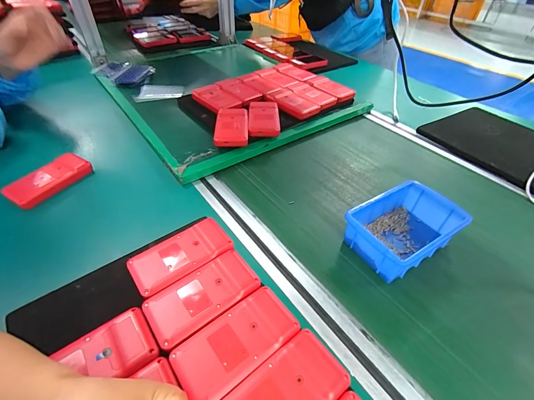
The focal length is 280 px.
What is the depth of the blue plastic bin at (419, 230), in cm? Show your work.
Edges: (358, 255), (443, 195)
True span ≈ 14.2 cm
Span in the image = sqrt((443 - 358)^2 + (255 - 195)^2) = 104 px
Distance = focal length * true span / span in the image = 280 * 14.2 / 104 = 38.2 cm
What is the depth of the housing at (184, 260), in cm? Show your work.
Edges: (133, 281), (222, 229)
True span ≈ 13.1 cm
Span in the image = sqrt((222 - 133)^2 + (281 - 229)^2) = 103 px
Distance = focal length * true span / span in the image = 280 * 13.1 / 103 = 35.6 cm
